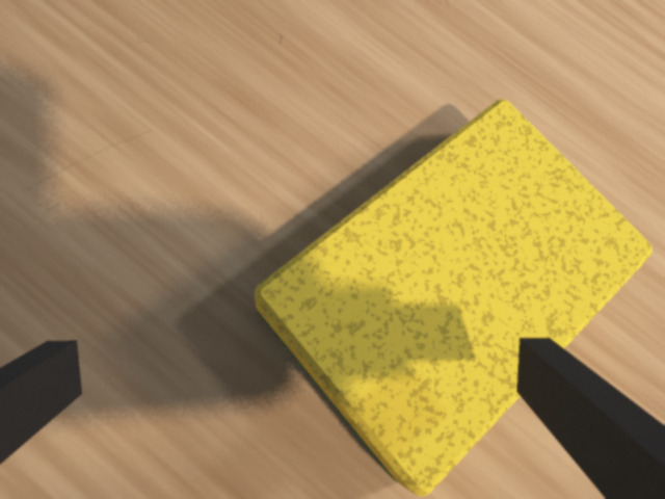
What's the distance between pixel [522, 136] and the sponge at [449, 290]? 6.3 cm
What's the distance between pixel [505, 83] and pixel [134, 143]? 15.1 cm
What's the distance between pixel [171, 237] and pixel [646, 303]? 17.6 cm
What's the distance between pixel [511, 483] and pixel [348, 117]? 14.1 cm
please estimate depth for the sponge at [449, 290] 14.2 cm
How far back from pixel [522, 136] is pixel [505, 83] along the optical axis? 3.7 cm
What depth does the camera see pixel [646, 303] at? 17.8 cm
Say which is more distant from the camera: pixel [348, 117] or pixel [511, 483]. pixel [348, 117]
